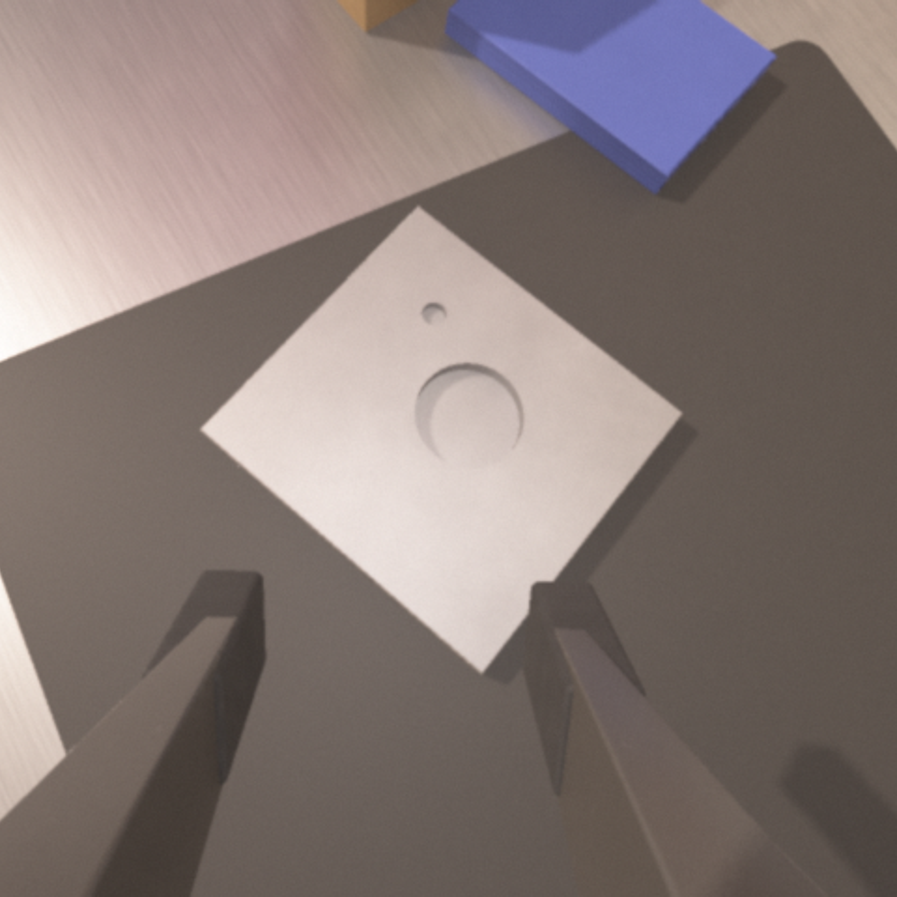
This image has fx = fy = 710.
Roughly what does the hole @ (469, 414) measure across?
approximately 3.3 cm
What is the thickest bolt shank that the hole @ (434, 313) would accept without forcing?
approximately 0.8 cm
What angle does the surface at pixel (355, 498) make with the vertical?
approximately 90 deg
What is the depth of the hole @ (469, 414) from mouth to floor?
approximately 0.6 cm
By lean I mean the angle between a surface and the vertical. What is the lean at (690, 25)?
approximately 90 deg
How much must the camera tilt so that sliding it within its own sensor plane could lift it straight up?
approximately 74 deg
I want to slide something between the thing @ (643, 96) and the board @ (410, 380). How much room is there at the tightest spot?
approximately 6.6 cm
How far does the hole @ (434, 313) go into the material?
approximately 0.4 cm
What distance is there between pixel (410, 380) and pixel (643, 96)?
approximately 13.4 cm
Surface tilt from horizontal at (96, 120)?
approximately 0 deg
